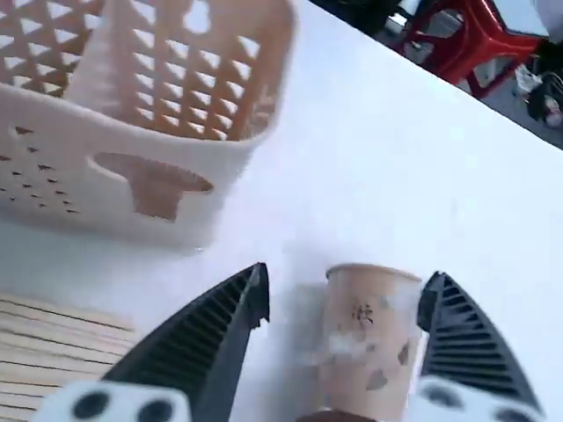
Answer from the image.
Input: 0.11 m — is the paper cup at (369, 344) closer than that to the camera?
Output: No.
Input: At what distance from the camera does the surface at (288, 392) appear? (in metres) Just the number.
Output: 0.270
Input: Given 0.2 m, is the surface at (355, 318) nearer the camera than that?
Output: No.
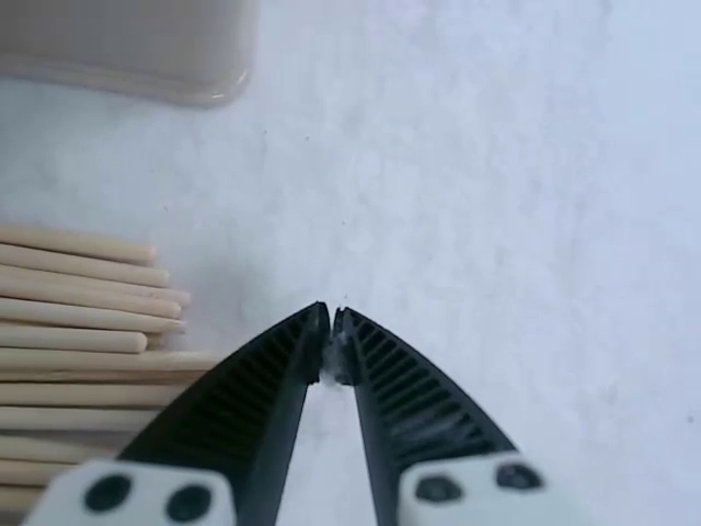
Input: 0.09 m — is the wooden chopsticks at (76, 350) closer than that to the camera?
Output: No.
Input: At what distance from the camera does the table at (493, 166) appear? (in metres) Just the number.
Output: 0.219
Input: Given 0.3 m, is the surface at (22, 350) nearer the camera than that?
Output: Yes.
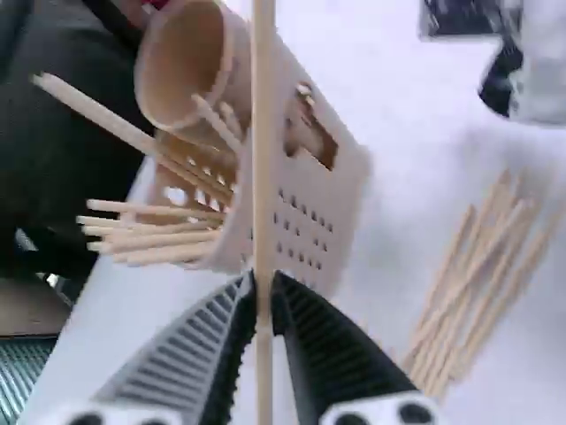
Input: 0.2 m — is the single wooden chopstick at (263, 134) closer than that to the camera?
Output: Yes.
Input: At what distance from the camera does the surface at (463, 347) appear? (in metres) Just the number.
Output: 0.286
Input: Given 0.2 m, is the surface at (204, 342) nearer the camera than that?
Output: Yes.
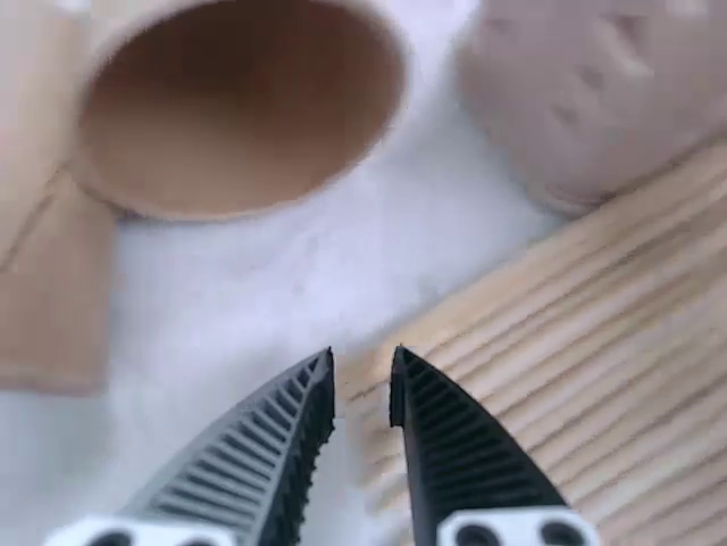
Input: 0.3 m — is the surface at (395, 166) closer than that to the camera?
Output: Yes.
Input: At what distance from the camera does the surface at (586, 191) appear? (in metres) Just the number.
Output: 0.131
Input: Given 0.1 m, is the white table at (274, 286) nearer the camera than that?
Output: No.
